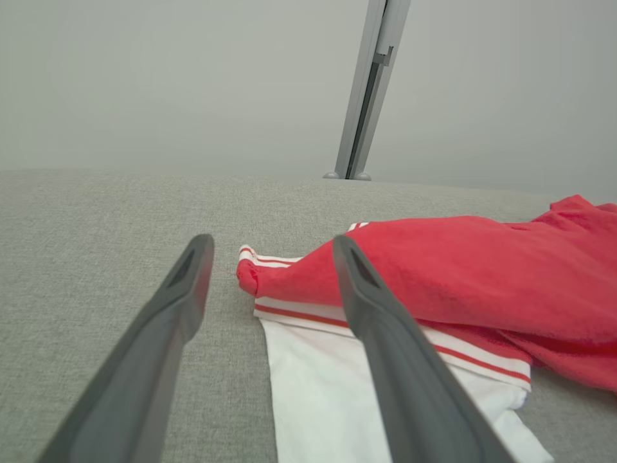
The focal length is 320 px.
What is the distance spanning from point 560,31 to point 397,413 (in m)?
0.843

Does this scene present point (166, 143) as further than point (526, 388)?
Yes

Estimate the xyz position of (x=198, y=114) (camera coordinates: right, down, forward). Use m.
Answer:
(-0.220, -0.235, 0.607)

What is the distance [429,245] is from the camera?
0.728ft

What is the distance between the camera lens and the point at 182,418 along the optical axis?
0.503ft

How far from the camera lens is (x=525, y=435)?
0.559 feet

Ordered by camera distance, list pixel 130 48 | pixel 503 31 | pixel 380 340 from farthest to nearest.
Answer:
pixel 503 31 → pixel 130 48 → pixel 380 340

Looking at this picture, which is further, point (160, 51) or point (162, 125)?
point (162, 125)

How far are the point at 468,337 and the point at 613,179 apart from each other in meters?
0.956

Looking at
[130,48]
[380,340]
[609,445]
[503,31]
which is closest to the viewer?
[380,340]

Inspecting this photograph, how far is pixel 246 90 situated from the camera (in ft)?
1.949

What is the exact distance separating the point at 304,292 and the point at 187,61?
0.550 metres

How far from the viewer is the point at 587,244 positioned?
0.756ft

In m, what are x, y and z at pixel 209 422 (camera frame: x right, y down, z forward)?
(-0.049, 0.096, 0.154)

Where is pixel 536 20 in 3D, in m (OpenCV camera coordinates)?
(0.436, -0.402, 0.598)

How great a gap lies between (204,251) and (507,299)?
184mm

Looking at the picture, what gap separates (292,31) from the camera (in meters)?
0.550

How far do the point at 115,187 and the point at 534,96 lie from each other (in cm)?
82.1

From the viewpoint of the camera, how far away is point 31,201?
293 mm

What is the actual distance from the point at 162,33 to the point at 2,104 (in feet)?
1.160

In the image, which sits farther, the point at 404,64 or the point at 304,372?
the point at 404,64

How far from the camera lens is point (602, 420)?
7.37 inches

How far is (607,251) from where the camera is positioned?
0.747 ft
